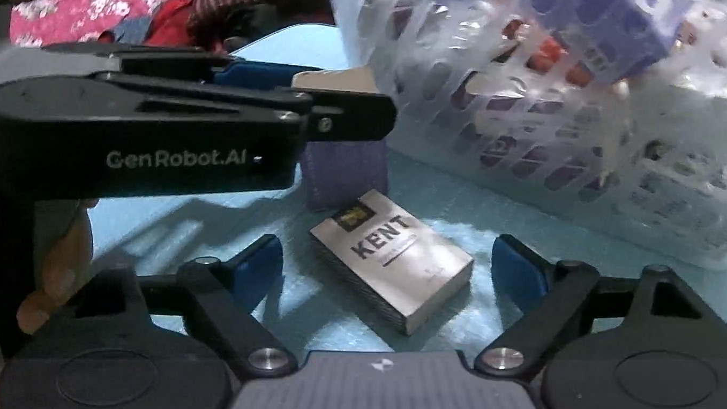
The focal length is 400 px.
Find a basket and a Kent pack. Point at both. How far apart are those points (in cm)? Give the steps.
Basket: at (617, 74), depth ≈ 12.2 cm
Kent pack: at (400, 266), depth ≈ 14.1 cm
Gap across the image ≈ 10.2 cm
Depth gap = 14.1 - 12.2 = 1.9 cm
Distance = √(gap across the image² + depth gap²) = √(10.2² + 1.9²) = 10.4 cm
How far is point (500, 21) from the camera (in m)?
0.137
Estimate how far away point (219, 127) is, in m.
0.087
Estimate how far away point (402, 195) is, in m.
0.198
